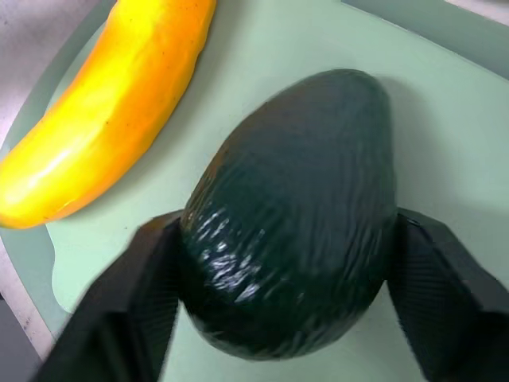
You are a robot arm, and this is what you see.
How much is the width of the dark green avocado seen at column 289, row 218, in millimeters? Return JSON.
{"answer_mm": 53}

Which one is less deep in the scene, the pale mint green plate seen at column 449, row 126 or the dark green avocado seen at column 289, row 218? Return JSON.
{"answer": "dark green avocado"}

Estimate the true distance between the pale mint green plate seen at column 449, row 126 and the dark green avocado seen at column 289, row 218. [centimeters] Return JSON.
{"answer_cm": 7.3}

